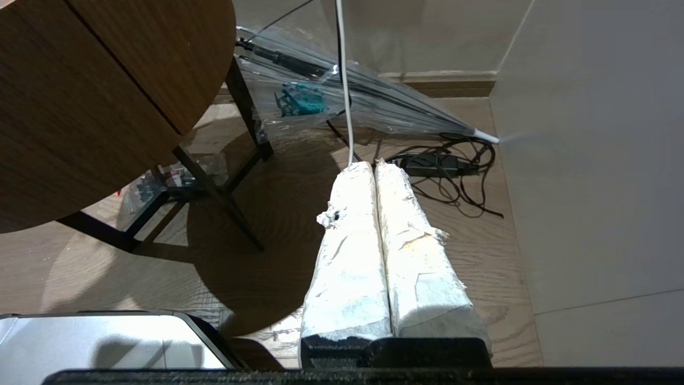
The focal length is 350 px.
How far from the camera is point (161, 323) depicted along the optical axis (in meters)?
0.431

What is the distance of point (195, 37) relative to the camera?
29.2cm

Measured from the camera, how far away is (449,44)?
0.726m

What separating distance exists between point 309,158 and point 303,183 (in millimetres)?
66

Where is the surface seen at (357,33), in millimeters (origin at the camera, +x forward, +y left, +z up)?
(699, -34, 333)

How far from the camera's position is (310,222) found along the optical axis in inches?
29.60

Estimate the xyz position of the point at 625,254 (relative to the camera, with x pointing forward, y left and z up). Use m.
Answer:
(0.420, -0.354, -0.072)

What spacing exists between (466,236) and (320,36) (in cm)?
51.4

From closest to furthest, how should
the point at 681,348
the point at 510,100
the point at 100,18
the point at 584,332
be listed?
the point at 100,18 → the point at 681,348 → the point at 584,332 → the point at 510,100

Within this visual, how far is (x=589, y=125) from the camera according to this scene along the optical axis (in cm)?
47.9

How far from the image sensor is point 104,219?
78.5cm

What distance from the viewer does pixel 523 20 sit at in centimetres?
65.8

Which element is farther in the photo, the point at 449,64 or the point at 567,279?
the point at 449,64

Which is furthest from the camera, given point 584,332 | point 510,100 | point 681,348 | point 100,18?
point 510,100

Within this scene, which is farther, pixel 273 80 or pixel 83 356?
pixel 273 80

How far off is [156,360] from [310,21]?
620mm

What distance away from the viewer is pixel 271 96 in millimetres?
691

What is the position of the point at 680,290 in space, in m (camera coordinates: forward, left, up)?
(0.350, -0.352, -0.098)

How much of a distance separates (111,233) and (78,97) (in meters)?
0.522

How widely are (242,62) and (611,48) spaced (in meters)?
0.614

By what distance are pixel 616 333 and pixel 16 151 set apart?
2.133 ft

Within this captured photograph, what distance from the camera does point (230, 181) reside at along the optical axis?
0.757 m
